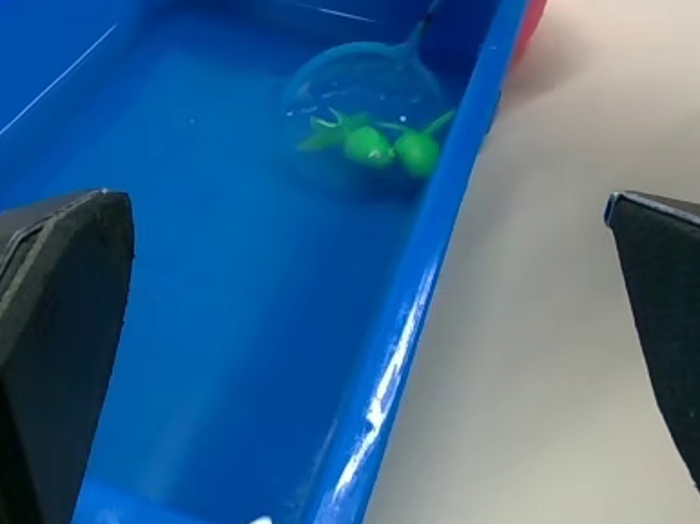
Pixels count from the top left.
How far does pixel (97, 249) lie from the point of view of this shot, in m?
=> roughly 0.080m
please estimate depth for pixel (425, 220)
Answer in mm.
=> roughly 185mm
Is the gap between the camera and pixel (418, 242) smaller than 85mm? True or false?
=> false
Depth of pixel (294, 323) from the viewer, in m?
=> roughly 0.228m
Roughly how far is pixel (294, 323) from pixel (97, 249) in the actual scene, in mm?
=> roughly 150mm
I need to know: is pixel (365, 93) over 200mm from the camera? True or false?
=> true
